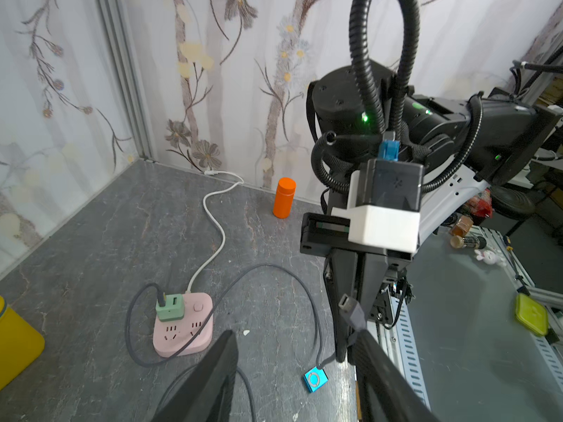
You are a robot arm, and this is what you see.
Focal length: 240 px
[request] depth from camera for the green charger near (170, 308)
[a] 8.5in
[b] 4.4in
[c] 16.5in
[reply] c
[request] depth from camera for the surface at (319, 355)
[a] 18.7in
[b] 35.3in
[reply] a
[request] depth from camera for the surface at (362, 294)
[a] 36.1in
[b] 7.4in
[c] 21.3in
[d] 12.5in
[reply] b
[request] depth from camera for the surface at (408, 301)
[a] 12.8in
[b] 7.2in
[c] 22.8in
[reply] c
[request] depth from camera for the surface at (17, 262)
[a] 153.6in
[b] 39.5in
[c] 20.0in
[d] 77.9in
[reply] c
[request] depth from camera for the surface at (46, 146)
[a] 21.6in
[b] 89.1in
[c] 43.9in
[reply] a
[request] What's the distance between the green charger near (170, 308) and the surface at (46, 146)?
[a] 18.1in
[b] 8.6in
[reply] a
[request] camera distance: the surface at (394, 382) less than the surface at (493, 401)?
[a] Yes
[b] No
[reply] a
